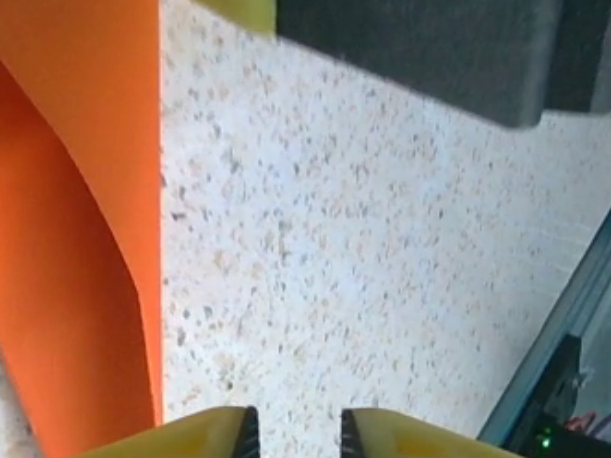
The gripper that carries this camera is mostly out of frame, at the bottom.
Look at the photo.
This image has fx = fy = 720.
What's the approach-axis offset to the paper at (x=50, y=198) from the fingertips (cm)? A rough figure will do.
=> It's 5 centimeters.
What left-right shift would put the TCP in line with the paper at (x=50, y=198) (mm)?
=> For the paper at (x=50, y=198): 46 millimeters left.
